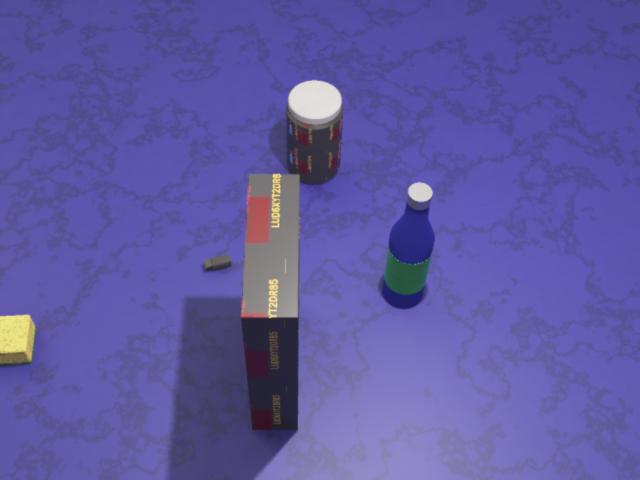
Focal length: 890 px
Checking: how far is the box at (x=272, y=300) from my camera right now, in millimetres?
944
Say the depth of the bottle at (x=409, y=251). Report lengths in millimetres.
1163
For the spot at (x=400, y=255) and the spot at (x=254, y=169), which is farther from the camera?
spot at (x=254, y=169)
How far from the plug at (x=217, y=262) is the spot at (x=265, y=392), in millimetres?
282
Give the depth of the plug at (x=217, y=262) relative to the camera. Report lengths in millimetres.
1298
